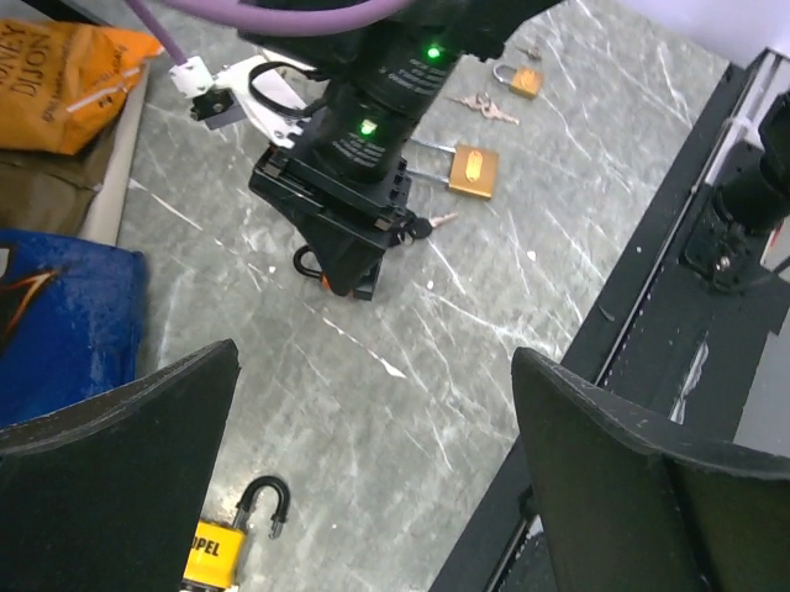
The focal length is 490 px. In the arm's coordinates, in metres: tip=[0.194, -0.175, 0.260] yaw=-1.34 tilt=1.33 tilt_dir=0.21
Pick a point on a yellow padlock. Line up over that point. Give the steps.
Yellow padlock: pixel (224, 543)
Going straight down, the gripper lands at: (355, 460)
Error right in the picture ≈ -0.086 m
Error up in the picture ≈ -0.058 m
Picture right, in the arm's axes = (cos(yaw), sin(yaw)) = (cos(-1.34), sin(-1.34)) = (0.229, -0.973)
Picture up, in the arm's axes = (-sin(yaw), cos(yaw)) = (0.973, 0.229)
Move = error right · picture right + error up · picture up = -0.086 · (0.229, -0.973) + (-0.058) · (0.973, 0.229) = (-0.076, 0.070) m
Goal = tip + move = (0.194, -0.175) + (-0.076, 0.070) = (0.118, -0.105) m
Length of the move = √((-0.076)² + 0.070²) = 0.103 m
Already lined up (within 0.02 m)? 0.103 ≥ 0.02, so no
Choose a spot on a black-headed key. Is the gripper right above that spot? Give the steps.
Black-headed key: pixel (420, 225)
Going straight down, the gripper lands at: (355, 460)
Error right in the picture ≈ 0.052 m
Error up in the picture ≈ 0.215 m
Picture right, in the arm's axes = (cos(yaw), sin(yaw)) = (cos(-1.34), sin(-1.34)) = (0.229, -0.973)
Picture up, in the arm's axes = (-sin(yaw), cos(yaw)) = (0.973, 0.229)
Move = error right · picture right + error up · picture up = 0.052 · (0.229, -0.973) + 0.215 · (0.973, 0.229) = (0.221, -0.001) m
Goal = tip + move = (0.194, -0.175) + (0.221, -0.001) = (0.415, -0.176) m
Length of the move = √(0.221² + (-0.001)²) = 0.221 m
Lined up (within 0.02 m)? 0.221 ≥ 0.02, so no
